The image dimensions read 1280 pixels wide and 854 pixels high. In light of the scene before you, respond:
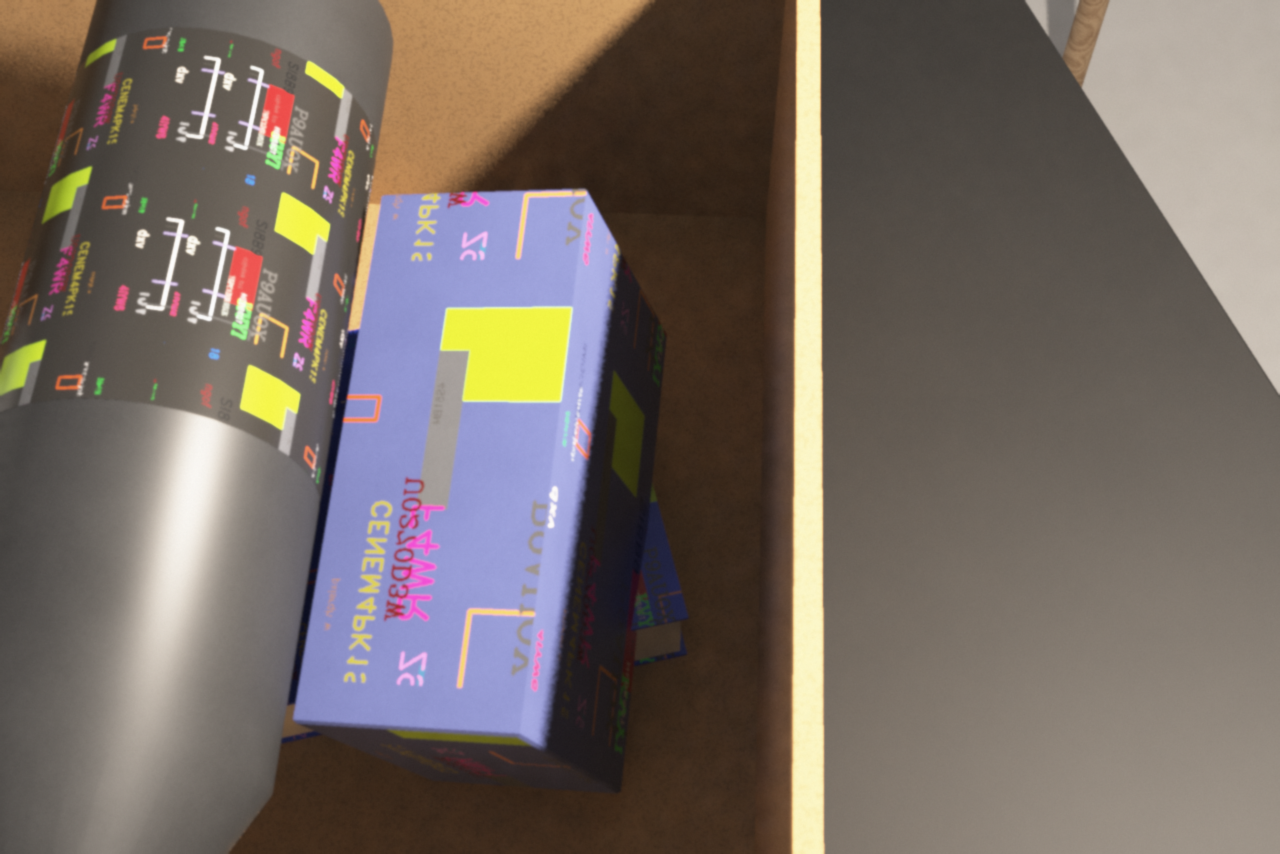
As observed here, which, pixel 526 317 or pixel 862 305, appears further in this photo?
pixel 862 305

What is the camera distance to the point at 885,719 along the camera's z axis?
0.51 metres

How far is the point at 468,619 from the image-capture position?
1.332 ft

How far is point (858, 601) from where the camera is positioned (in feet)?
1.74

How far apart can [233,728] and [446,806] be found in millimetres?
135

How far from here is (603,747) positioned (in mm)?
463

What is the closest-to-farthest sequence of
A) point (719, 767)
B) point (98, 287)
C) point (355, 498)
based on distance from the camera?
point (98, 287) < point (355, 498) < point (719, 767)

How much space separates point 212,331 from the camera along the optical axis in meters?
0.40

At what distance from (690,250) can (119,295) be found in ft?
0.83

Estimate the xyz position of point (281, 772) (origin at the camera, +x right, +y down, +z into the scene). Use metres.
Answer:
(-0.111, 0.107, 0.499)

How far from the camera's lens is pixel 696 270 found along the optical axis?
0.60m

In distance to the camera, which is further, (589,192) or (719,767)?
(589,192)

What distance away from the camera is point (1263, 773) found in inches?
19.62

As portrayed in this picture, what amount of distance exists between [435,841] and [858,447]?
0.20 metres

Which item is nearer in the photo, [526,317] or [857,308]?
[526,317]

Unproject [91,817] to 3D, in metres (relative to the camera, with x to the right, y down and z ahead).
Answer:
(-0.119, 0.084, 0.350)

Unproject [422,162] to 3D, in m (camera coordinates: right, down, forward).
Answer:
(-0.080, -0.097, 0.592)

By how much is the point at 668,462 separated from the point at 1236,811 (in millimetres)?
211

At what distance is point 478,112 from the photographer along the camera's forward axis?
1.861 feet

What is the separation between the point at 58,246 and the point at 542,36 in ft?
0.62

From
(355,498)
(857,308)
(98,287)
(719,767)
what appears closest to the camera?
(98,287)

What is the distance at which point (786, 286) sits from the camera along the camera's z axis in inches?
17.00

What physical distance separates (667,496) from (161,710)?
22.6cm
